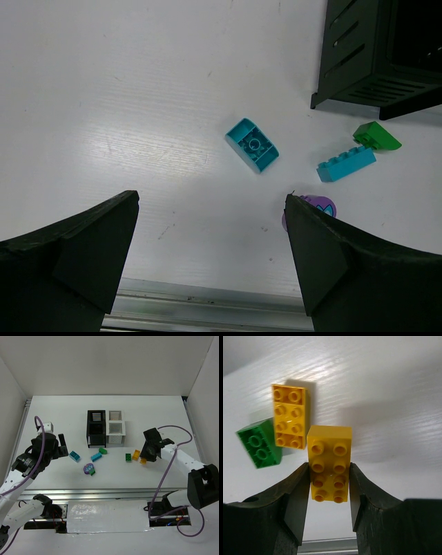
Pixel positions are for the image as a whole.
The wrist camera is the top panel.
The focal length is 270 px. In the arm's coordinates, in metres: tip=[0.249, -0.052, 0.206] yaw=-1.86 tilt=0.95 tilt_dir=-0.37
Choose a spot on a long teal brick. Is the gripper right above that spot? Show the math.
Long teal brick: at (347, 164)
Spot straight below the gripper: (199, 192)
Gap right in the image ≈ 0.180 m
Gap up in the image ≈ 0.035 m
Image right, in the arm's axes = (cos(yaw), sin(yaw)) = (cos(-1.86), sin(-1.86)) = (-0.285, -0.958)
Image up, in the arm's axes = (-sin(yaw), cos(yaw)) = (0.958, -0.285)
Move = gap right · image right + gap up · image up = 0.180 · (-0.285, -0.958) + 0.035 · (0.958, -0.285) = (-0.018, -0.182) m
New position = tip + move = (0.249, -0.052) + (-0.018, -0.182) = (0.231, -0.234) m
Length of the move = √((-0.018)² + (-0.182)²) = 0.183 m
Lined up (within 0.02 m)? 0.183 ≥ 0.02, so no
